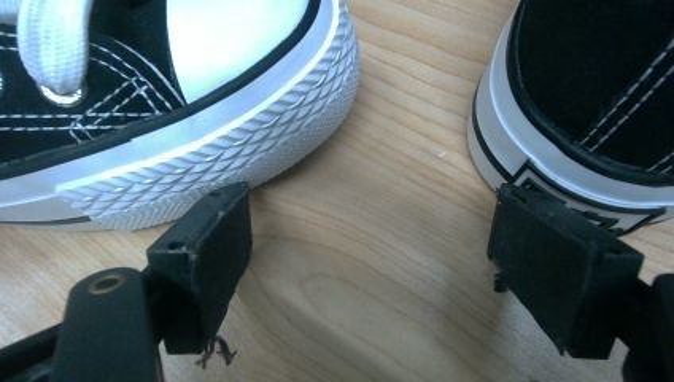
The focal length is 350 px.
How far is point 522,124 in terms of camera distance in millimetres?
89

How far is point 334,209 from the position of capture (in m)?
0.114

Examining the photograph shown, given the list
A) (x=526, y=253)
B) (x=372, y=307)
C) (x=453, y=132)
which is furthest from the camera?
(x=453, y=132)

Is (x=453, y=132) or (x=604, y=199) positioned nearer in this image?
(x=604, y=199)

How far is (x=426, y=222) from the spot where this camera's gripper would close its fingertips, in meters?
0.021

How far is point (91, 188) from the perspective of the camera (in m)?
0.084

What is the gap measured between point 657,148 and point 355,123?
85 mm

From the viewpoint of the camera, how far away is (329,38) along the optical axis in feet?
0.299

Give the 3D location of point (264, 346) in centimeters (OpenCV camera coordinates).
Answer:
(-2.0, 4.3, 9.4)

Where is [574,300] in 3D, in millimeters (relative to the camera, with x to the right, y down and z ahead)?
(43, 20, 61)

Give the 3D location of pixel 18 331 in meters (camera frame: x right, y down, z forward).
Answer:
(-0.089, 0.039, 0.096)

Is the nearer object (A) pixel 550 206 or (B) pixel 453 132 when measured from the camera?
(A) pixel 550 206

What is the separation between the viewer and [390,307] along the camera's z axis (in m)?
0.099

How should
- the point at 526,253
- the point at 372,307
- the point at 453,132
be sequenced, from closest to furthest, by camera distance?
the point at 526,253
the point at 372,307
the point at 453,132

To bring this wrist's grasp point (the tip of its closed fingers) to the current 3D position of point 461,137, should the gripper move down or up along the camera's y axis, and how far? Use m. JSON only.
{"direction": "up", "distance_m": 0.026}

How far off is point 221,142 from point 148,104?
19 millimetres

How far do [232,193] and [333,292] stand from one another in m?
0.041

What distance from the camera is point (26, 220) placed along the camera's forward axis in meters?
0.092

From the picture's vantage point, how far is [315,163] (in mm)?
122

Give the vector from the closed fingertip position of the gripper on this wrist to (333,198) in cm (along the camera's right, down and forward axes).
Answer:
(-1.0, -0.4, 0.3)

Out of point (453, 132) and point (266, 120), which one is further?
point (453, 132)

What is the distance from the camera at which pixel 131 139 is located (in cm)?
8.2

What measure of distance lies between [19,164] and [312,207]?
7.6 cm

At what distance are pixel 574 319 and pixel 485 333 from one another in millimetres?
38

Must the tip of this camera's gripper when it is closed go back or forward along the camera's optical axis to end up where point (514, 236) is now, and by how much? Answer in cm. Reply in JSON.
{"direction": "back", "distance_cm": 3.3}

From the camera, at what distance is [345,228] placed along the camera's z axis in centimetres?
11.1

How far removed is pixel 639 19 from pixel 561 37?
0.046 feet
